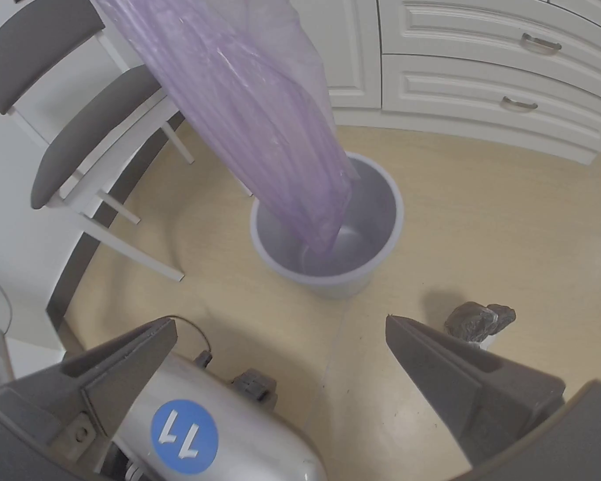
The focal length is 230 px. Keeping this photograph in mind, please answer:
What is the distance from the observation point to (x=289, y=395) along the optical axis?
438 millimetres

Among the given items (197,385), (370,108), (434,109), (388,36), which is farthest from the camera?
(370,108)

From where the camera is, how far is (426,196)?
0.56 m

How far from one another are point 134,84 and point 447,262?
0.75 metres

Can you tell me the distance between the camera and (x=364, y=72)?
1.690 ft

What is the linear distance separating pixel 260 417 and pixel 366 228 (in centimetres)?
40.1

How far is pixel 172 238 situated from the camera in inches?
26.81

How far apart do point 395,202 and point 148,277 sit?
72.4 cm

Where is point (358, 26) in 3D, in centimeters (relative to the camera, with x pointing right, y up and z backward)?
(15.6, 50.4, -40.0)

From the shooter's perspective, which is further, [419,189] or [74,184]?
[419,189]

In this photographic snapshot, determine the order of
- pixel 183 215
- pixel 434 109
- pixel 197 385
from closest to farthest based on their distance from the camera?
pixel 197 385 → pixel 434 109 → pixel 183 215

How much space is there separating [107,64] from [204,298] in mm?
1006

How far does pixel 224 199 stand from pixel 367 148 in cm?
48.4

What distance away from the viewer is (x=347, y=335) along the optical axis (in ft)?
1.53

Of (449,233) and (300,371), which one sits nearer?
(300,371)

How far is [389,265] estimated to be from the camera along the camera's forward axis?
0.51 m

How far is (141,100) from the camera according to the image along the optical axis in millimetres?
288

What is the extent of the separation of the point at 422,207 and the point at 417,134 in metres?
0.28

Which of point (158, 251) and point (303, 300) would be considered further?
point (158, 251)

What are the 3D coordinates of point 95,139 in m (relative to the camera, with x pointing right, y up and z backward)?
(-0.333, 0.155, -0.257)

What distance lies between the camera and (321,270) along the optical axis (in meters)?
0.54

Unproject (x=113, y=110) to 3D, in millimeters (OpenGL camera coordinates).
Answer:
(-308, 208, -262)

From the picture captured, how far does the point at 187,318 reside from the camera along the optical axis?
1.821 ft
